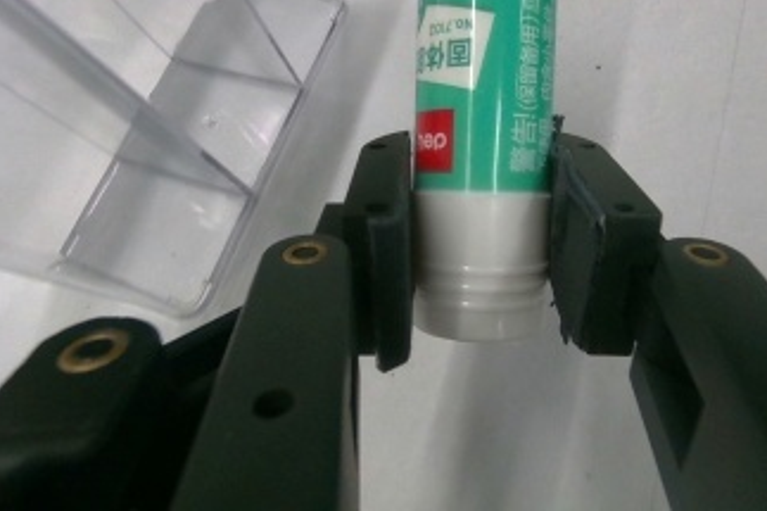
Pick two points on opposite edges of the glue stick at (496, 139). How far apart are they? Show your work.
Physical size ~ 2.1 cm
Endpoints: (416, 137), (549, 141)
Size in pixels = sqrt((549 - 416)**2 + (141 - 137)**2) = 133 px
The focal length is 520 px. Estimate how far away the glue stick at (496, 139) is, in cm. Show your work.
Depth = focal length * physical size / size in pixels = 520 * 2.1 / 133 = 8.2 cm
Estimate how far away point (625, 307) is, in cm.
7.2
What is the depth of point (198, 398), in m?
0.060
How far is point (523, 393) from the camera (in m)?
0.137
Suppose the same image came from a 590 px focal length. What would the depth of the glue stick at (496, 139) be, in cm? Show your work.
Depth = focal length * physical size / size in pixels = 590 * 2.1 / 133 = 9.3 cm
